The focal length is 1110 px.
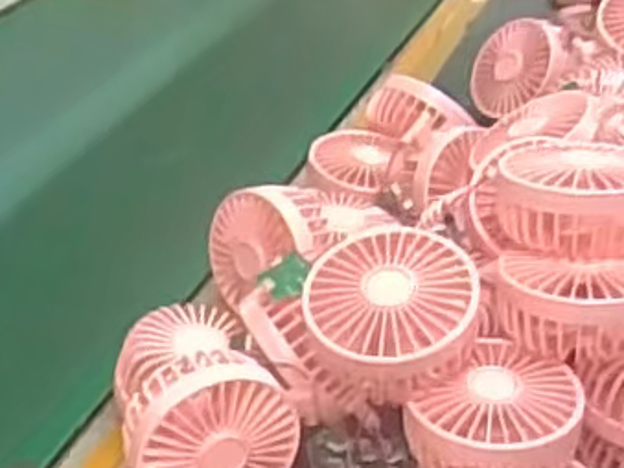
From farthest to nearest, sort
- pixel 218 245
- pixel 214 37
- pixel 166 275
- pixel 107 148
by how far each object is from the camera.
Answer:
pixel 214 37 → pixel 107 148 → pixel 166 275 → pixel 218 245

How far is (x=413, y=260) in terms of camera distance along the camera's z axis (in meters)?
0.584

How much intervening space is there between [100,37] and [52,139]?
21.9 centimetres

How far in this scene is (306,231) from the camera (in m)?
0.691

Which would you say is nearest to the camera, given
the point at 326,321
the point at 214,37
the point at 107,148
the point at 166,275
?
the point at 326,321

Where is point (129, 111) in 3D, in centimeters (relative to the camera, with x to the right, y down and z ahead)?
(-16.7, -11.2, 100.9)

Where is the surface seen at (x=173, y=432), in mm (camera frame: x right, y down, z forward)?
(-70, 100, 554)

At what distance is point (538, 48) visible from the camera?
38.62 inches

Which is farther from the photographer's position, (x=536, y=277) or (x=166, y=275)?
(x=166, y=275)

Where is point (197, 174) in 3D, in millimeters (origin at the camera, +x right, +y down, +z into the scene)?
(-98, -51, 942)

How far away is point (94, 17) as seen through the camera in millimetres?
1171

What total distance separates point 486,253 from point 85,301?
0.970ft

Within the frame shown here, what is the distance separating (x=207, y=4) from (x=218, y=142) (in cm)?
31.3

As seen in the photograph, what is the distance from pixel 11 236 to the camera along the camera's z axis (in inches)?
32.60

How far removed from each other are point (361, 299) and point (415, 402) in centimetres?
6.0

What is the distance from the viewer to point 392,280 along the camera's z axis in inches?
22.50

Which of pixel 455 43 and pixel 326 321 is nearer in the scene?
pixel 326 321

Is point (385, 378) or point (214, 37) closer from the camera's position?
point (385, 378)

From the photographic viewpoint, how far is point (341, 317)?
1.858 ft

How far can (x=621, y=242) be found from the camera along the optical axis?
598mm

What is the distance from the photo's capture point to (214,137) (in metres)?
0.996

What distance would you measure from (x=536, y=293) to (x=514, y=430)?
7.9 cm

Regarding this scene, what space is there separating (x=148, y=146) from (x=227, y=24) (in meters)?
0.282
